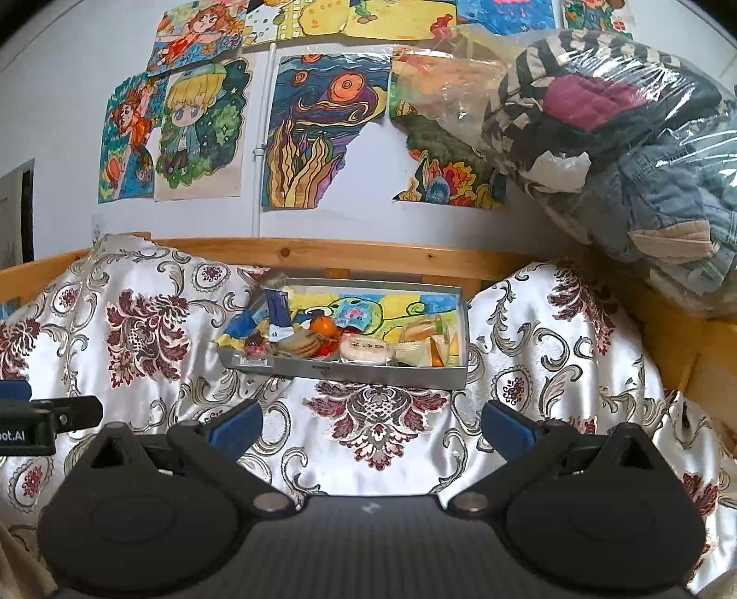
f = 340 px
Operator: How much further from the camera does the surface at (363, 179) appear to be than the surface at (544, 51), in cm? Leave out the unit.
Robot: 34.8
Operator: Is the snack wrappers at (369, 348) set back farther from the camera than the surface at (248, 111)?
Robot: no
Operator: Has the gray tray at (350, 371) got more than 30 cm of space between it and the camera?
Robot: yes
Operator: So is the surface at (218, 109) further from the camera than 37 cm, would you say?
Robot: yes
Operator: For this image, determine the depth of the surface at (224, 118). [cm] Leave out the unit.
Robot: 63.5
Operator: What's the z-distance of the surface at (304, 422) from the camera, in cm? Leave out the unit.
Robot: 37.1
